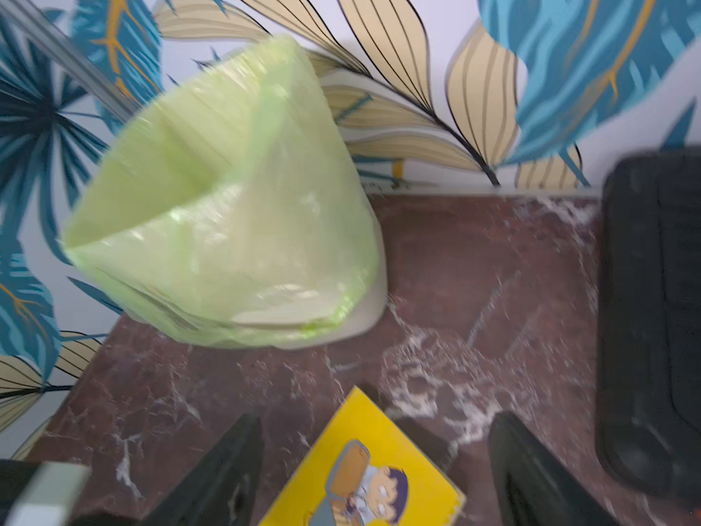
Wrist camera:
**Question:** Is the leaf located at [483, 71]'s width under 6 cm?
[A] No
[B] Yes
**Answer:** A

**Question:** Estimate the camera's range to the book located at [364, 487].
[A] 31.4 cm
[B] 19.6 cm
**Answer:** A

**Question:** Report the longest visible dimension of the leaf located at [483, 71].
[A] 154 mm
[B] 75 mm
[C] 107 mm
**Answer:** A

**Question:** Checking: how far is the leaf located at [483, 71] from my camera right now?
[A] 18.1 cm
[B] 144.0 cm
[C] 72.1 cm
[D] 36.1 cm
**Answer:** D

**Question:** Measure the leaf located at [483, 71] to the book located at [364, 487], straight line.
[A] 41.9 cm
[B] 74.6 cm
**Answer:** A

